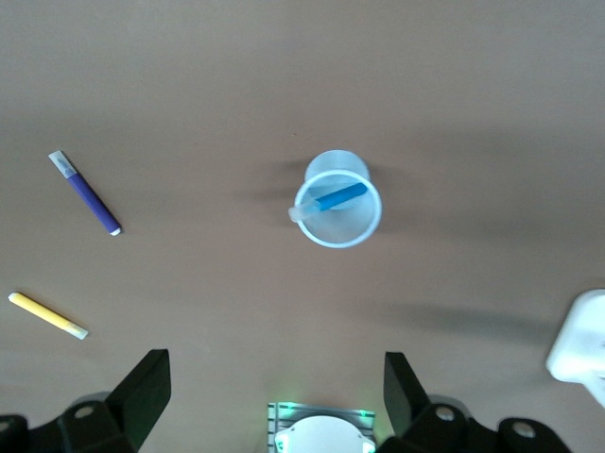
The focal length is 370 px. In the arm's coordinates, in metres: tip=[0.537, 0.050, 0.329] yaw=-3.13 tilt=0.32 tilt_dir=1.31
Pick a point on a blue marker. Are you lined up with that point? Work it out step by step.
Blue marker: at (299, 212)
Where the gripper would land: (311, 188)
Gap right in the image ≈ -0.013 m
Gap up in the image ≈ -0.025 m
Image right, in the arm's axes = (cos(yaw), sin(yaw)) = (cos(-3.13), sin(-3.13)) = (-1.000, -0.012)
Image up, in the arm's axes = (-sin(yaw), cos(yaw)) = (0.012, -1.000)
Move = gap right · image right + gap up · image up = -0.013 · (-1.000, -0.012) + (-0.025) · (0.012, -1.000) = (0.013, 0.025) m
New position = tip + move = (0.537, 0.050) + (0.013, 0.025) = (0.550, 0.075) m
Length of the move = √(0.013² + 0.025²) = 0.028 m
Lined up (within 0.02 m)? 0.028 ≥ 0.02, so no
